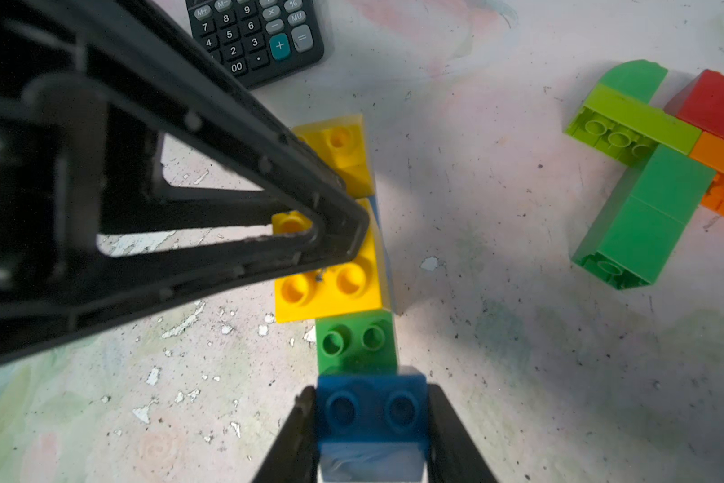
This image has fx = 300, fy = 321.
Q: After flipping this image so top swaps with bottom, is the black calculator at (251, 11) on the right or left?
A: left
Q: Along the image's horizontal, which way should someone push the green stem at (666, 165) to move it toward the black calculator at (251, 11), right or left?
A: left
